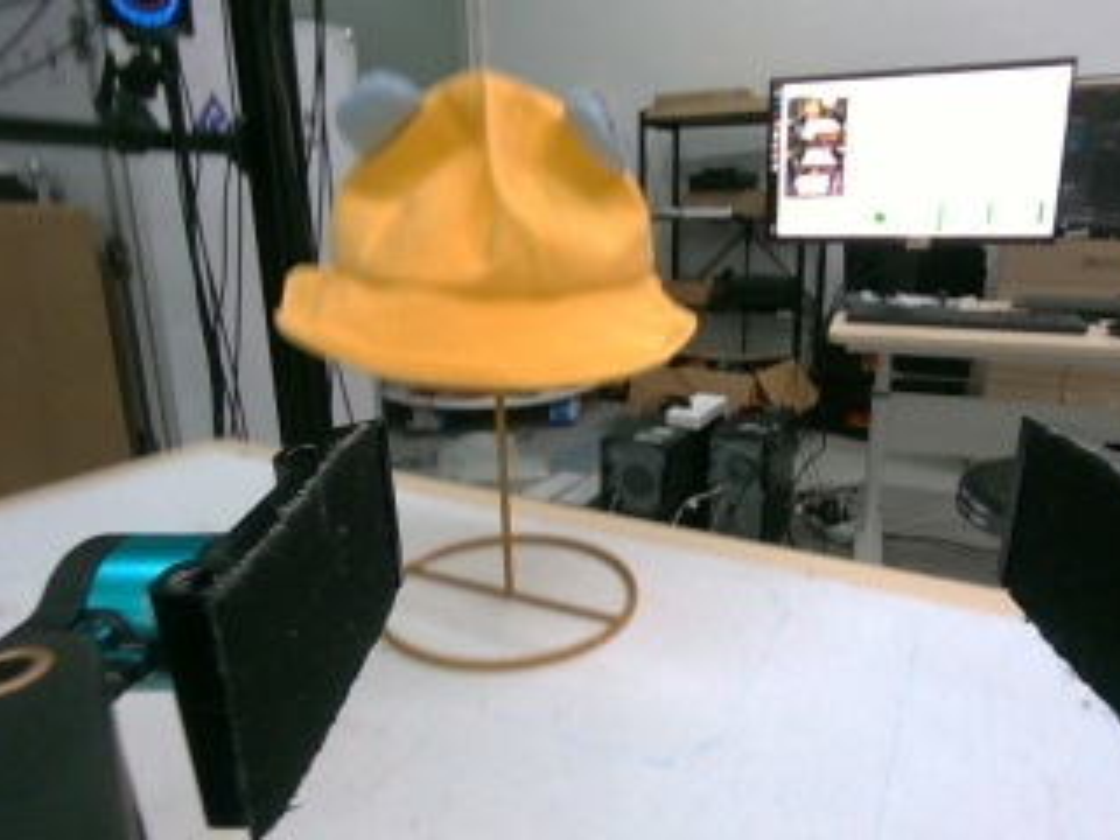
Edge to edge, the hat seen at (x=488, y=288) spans 17.2 cm.
